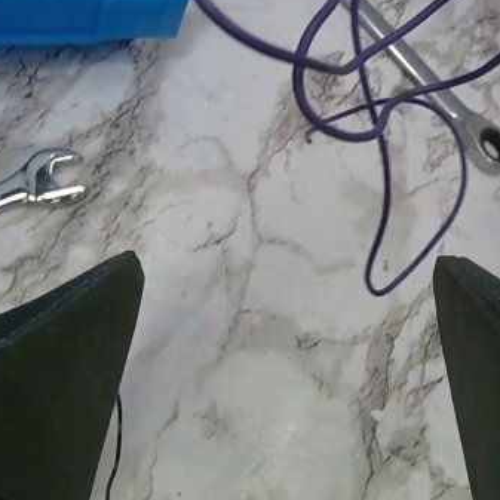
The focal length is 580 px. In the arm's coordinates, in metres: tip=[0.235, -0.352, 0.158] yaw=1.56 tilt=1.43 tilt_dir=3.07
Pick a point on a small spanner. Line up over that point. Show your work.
Small spanner: pixel (33, 186)
Spot straight below the gripper: (174, 389)
Error right in the picture: about -0.078 m
Error up in the picture: about 0.083 m
Picture right, in the arm's axes = (cos(yaw), sin(yaw)) = (cos(1.56), sin(1.56)) = (0.011, 1.000)
Picture up, in the arm's axes = (-sin(yaw), cos(yaw)) = (-1.000, 0.011)
Move = error right * picture right + error up * picture up = -0.078 * (0.011, 1.000) + 0.083 * (-1.000, 0.011) = (-0.084, -0.077) m
Target = tip + move = (0.235, -0.352) + (-0.084, -0.077) = (0.151, -0.429) m
Length of the move = sqrt((-0.084)^2 + (-0.077)^2) = 0.114 m
Already lined up (within 0.02 m)? 0.114 >= 0.02, so no
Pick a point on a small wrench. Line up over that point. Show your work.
Small wrench: pixel (487, 144)
Spot straight below the gripper: (174, 389)
Error right in the picture: about 0.199 m
Error up in the picture: about 0.188 m
Picture right, in the arm's axes = (cos(yaw), sin(yaw)) = (cos(1.56), sin(1.56)) = (0.011, 1.000)
Picture up, in the arm's axes = (-sin(yaw), cos(yaw)) = (-1.000, 0.011)
Move = error right * picture right + error up * picture up = 0.199 * (0.011, 1.000) + 0.188 * (-1.000, 0.011) = (-0.186, 0.201) m
Target = tip + move = (0.235, -0.352) + (-0.186, 0.201) = (0.049, -0.151) m
Length of the move = sqrt((-0.186)^2 + 0.201^2) = 0.274 m
Already lined up (within 0.02 m)? 0.274 >= 0.02, so no
